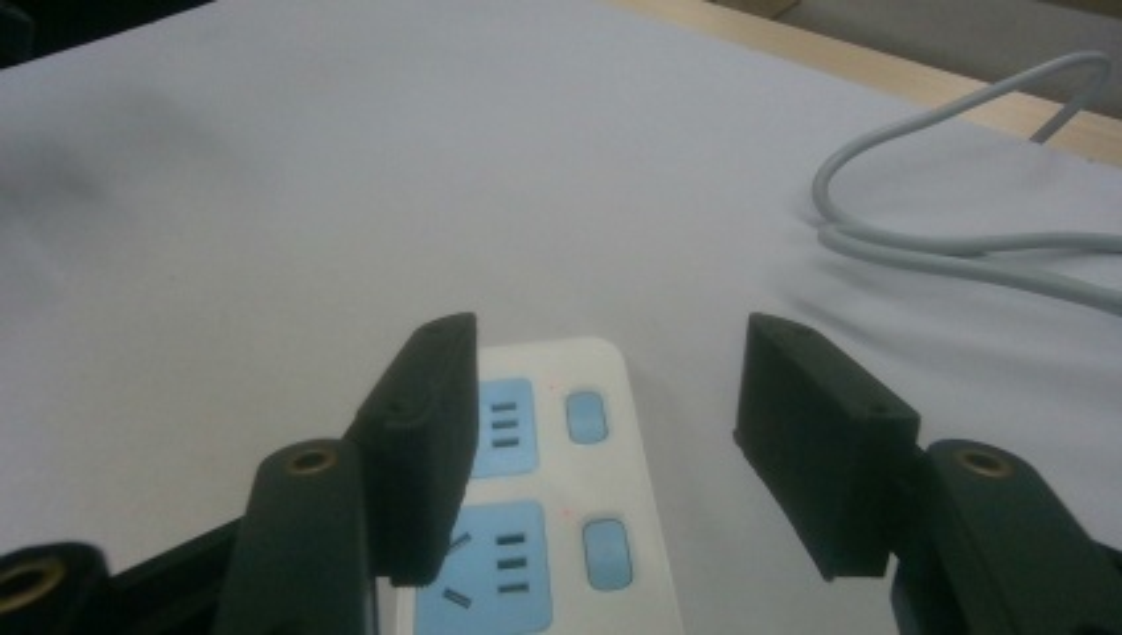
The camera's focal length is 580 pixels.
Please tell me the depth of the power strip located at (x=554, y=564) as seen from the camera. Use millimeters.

Along the camera's viewing axis, the power strip located at (x=554, y=564) is 148 millimeters out.

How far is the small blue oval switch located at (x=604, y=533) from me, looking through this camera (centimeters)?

In this image, the depth of the small blue oval switch located at (x=604, y=533) is roughly 15.3 centimeters.

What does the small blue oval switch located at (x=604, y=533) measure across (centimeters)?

Side to side, the width of the small blue oval switch located at (x=604, y=533) is about 1.1 centimeters.

